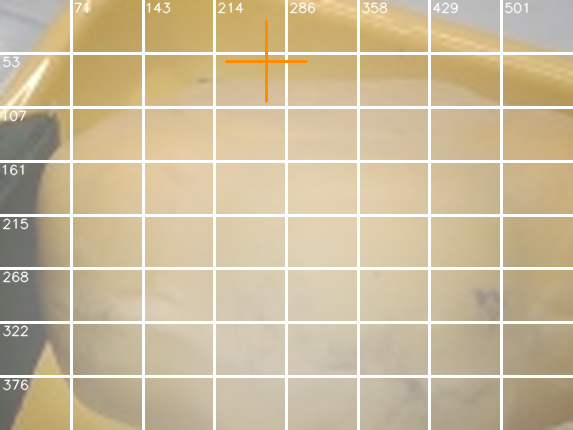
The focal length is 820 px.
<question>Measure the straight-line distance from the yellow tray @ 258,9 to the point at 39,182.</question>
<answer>approx. 2.5 inches</answer>
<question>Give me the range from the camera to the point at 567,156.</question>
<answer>approx. 3.1 inches</answer>
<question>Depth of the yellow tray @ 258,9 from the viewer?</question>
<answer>approx. 5.3 inches</answer>
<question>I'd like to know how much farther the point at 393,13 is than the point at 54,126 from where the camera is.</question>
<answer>approx. 1.4 inches</answer>
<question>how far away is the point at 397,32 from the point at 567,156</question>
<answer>approx. 2.1 inches</answer>
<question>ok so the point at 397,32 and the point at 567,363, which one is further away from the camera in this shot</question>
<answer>the point at 397,32</answer>
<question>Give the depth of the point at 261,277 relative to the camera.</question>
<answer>approx. 2.7 inches</answer>
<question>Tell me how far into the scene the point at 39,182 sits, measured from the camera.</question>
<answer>approx. 3.3 inches</answer>
